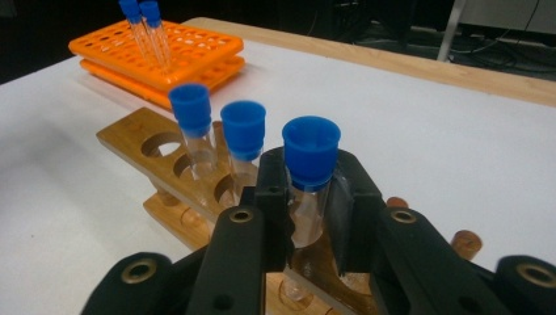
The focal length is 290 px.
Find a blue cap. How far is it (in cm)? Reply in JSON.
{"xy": [310, 133], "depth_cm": 7.1}
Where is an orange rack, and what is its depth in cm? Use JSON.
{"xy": [205, 62], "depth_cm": 32.1}
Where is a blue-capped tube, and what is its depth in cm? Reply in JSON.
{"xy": [156, 37], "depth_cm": 28.0}
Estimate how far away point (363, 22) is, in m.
1.891
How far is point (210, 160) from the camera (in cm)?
13.4
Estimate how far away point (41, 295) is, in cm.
19.0
